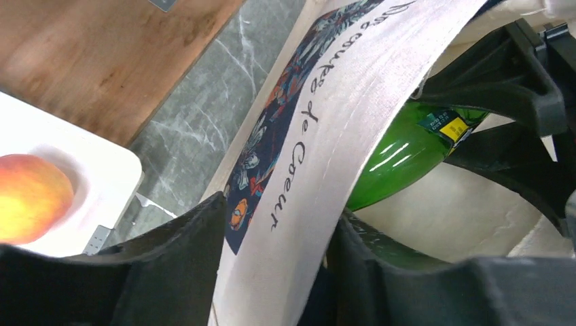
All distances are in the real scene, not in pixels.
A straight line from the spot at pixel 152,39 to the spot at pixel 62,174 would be 180 millimeters long.
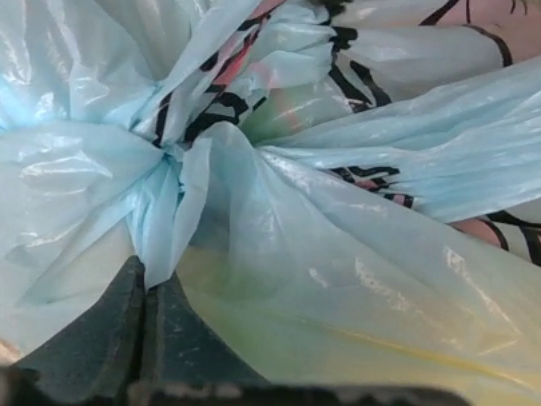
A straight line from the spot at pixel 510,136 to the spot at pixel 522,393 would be 63 millimeters long.
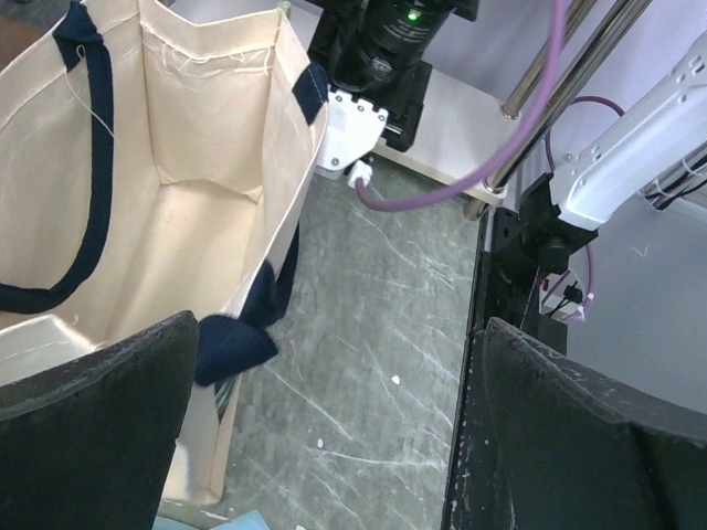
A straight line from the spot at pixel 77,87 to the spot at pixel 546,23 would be 578 millimeters long.
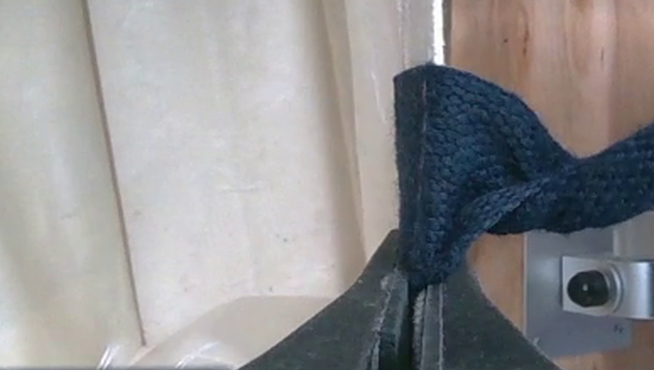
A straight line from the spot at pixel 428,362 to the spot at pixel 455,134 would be 57 millimeters long.
